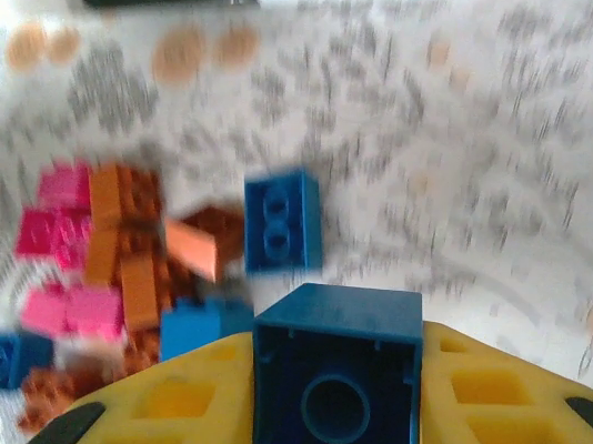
Which side, left or right, should the arm veer to avoid clipping the dark-blue studded plastic brick at column 2, row 359?
Right
To keep a tool well away from the pink brick at column 93, row 306, on which side of the small blue plastic brick at column 338, row 351 should it wait, left or right in the image?
Right
Scanning the image column by column from left to right, which do you reach first, the orange-brown brick at column 126, row 195 or the small blue plastic brick at column 338, row 351?
The orange-brown brick
Of the two ends of the x-interval covering the orange-brown brick at column 126, row 195 and the dark-blue studded plastic brick at column 2, row 359, which, right or left, is set by the orange-brown brick at column 126, row 195?
Right
